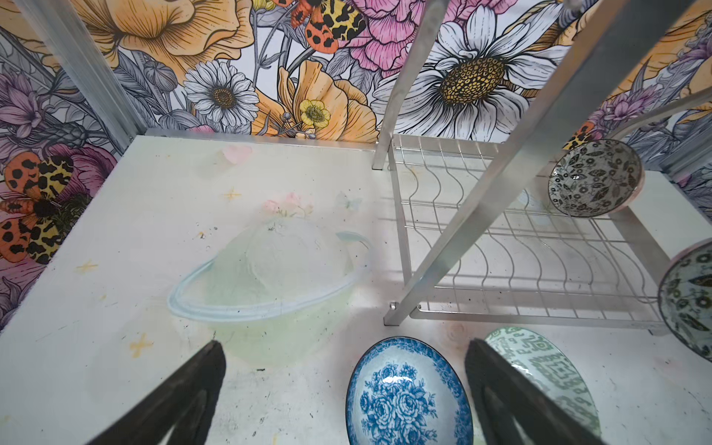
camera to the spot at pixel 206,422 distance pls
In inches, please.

3.2 in

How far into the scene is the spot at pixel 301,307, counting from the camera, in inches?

12.8 in

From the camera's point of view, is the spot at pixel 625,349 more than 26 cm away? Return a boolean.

true

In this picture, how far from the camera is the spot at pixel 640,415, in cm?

29.5 cm

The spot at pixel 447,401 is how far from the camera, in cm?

25.4 cm

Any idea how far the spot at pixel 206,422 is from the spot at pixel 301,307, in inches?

9.9 in

